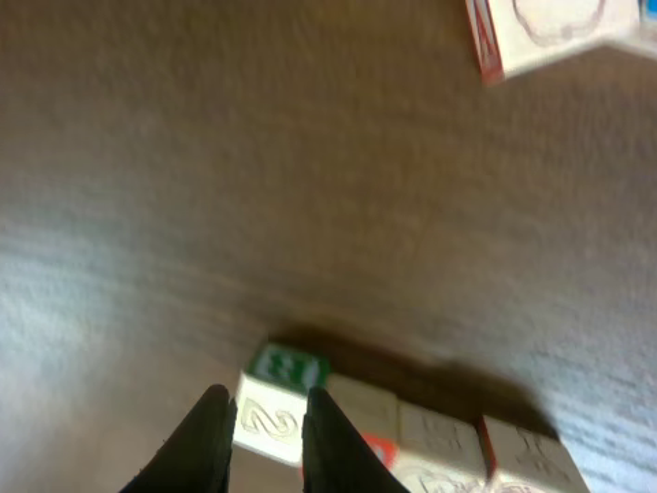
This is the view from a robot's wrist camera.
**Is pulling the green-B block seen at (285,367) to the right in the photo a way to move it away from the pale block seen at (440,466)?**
no

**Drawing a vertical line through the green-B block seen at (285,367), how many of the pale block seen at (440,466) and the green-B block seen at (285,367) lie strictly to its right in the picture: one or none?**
one

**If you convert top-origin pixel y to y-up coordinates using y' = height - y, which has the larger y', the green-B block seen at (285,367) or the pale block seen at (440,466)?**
the green-B block

